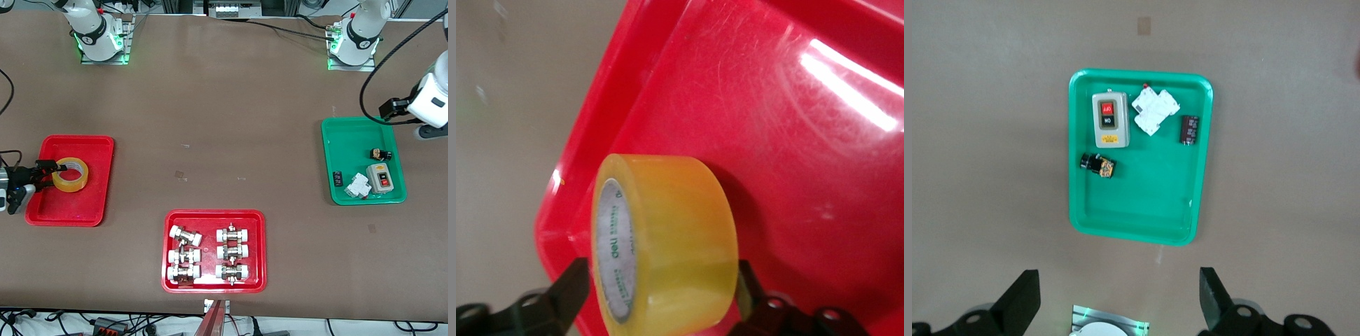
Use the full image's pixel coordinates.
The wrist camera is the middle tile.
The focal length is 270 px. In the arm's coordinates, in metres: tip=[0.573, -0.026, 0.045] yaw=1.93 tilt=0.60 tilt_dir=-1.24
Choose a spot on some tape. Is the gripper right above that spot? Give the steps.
Tape: at (674, 245)
Going straight down, the gripper lands at: (700, 244)
Offset right in the picture ~ 0.032 m, ignoring height (the point only appears left of the landing spot because of the viewpoint)
Offset up in the picture ~ 0.032 m
Picture right, in the arm's axes = (cos(yaw), sin(yaw)) = (cos(1.93), sin(1.93)) = (-0.352, 0.936)
Picture up, in the arm's axes = (-sin(yaw), cos(yaw)) = (-0.936, -0.352)
Move = offset right * picture right + offset up * picture up = 0.032 * (-0.352, 0.936) + 0.032 * (-0.936, -0.352) = (-0.041, 0.019) m
New position = tip + move = (0.573, -0.026) + (-0.041, 0.019) = (0.532, -0.007) m
Length of the move = sqrt((-0.041)**2 + 0.019**2) = 0.045 m
Lined up (within 0.02 m)? 0.045 >= 0.02, so no
